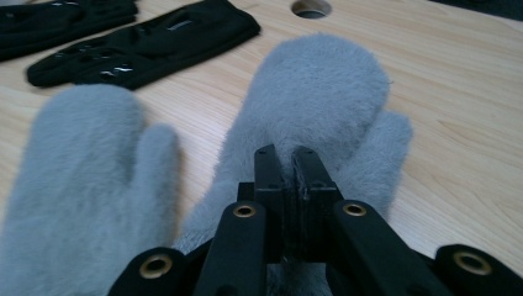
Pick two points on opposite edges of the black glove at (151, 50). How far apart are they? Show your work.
Actual size: about 21.5 cm
Endpoints: (47, 86), (250, 16)
Apparent size = sqrt((250 - 47)^2 + (86 - 16)^2) = 215 px
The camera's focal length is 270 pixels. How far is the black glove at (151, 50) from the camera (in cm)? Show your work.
Distance from the camera = focal length * actual size / apparent size = 270 * 21.5 / 215 = 27.0 cm
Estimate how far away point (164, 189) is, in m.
0.180
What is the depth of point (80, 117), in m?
0.196
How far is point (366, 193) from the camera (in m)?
0.121
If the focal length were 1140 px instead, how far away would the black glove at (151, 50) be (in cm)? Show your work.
Distance from the camera = focal length * actual size / apparent size = 1140 * 21.5 / 215 = 114.0 cm
